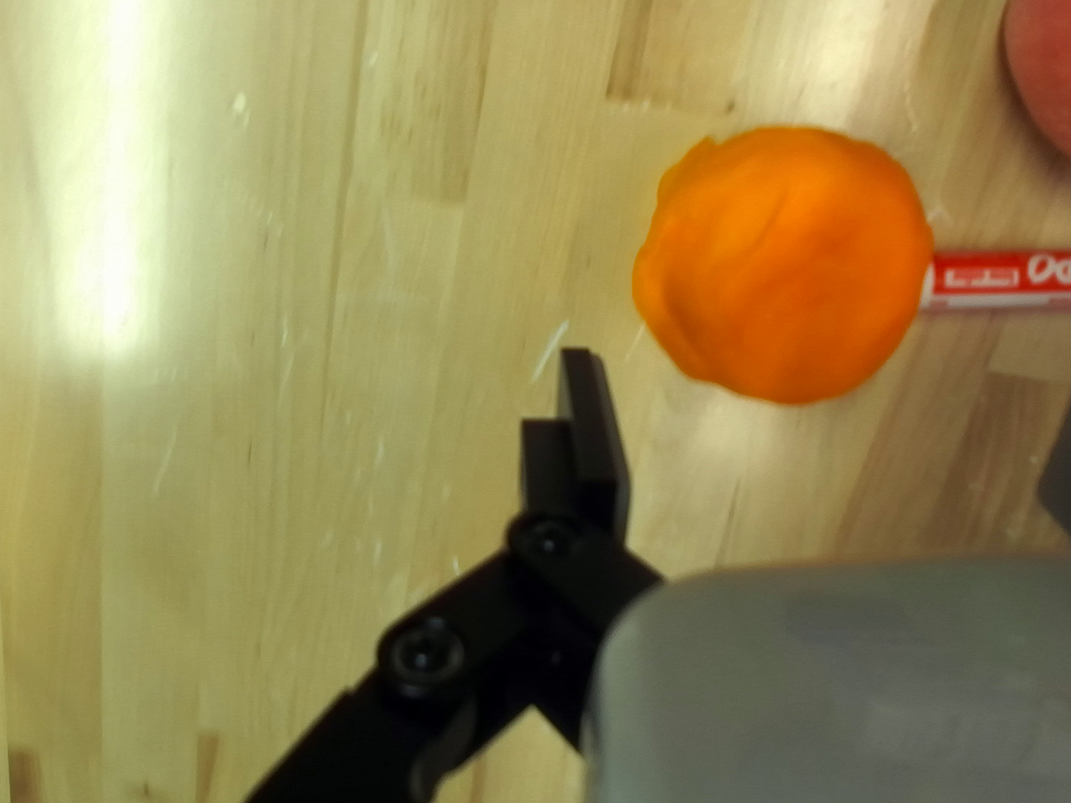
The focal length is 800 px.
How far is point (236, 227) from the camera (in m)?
0.24
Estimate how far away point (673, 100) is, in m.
0.23
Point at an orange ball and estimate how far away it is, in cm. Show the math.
Location: (782, 259)
Opposite edges: (652, 220), (918, 304)
Size in pixels = √((918 - 652)² + (304 - 220)²) = 279 px
Actual size ≈ 6.7 cm
Distance from the camera = focal length × actual size / size in pixels = 800 × 6.7 / 279 = 19.2 cm
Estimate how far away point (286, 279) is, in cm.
24.6
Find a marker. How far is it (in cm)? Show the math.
Location: (1054, 279)
Opposite edges: (1068, 250), (1070, 307)
Size in pixels = √((1070 - 1068)² + (307 - 250)²) = 57 px
Actual size ≈ 1.6 cm
Distance from the camera = focal length × actual size / size in pixels = 800 × 1.6 / 57 = 22.5 cm
